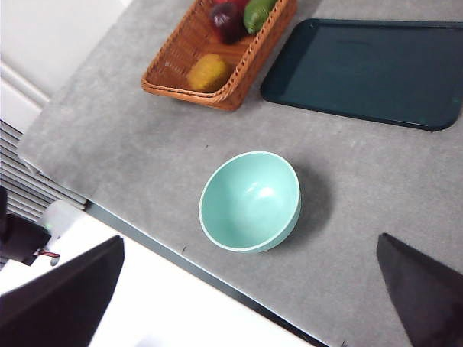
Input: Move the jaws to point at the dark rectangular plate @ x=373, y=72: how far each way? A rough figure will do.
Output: right by 16 centimeters and up by 2 centimeters
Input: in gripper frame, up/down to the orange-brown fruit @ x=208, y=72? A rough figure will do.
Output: up by 1 centimeter
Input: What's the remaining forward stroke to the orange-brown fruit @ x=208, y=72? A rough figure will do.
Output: ~43 centimeters
